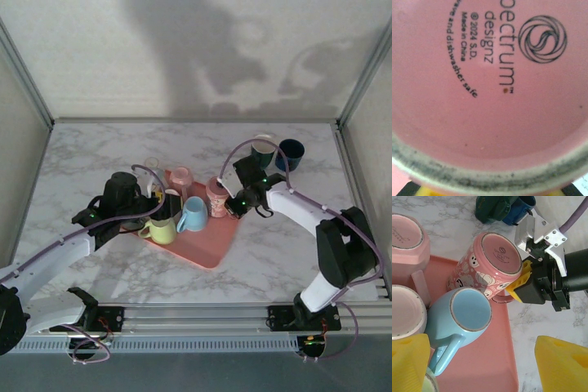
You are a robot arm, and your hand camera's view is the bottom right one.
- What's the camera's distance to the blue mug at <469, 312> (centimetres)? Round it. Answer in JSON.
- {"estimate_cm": 19}
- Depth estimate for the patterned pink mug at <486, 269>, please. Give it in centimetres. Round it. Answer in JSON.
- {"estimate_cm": 21}
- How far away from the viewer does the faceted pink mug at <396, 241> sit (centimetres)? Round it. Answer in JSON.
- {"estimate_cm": 16}
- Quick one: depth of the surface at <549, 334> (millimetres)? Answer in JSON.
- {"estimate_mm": 413}
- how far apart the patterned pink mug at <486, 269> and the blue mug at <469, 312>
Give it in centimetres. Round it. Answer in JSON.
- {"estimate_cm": 6}
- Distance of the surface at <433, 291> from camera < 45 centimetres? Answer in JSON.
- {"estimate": true}
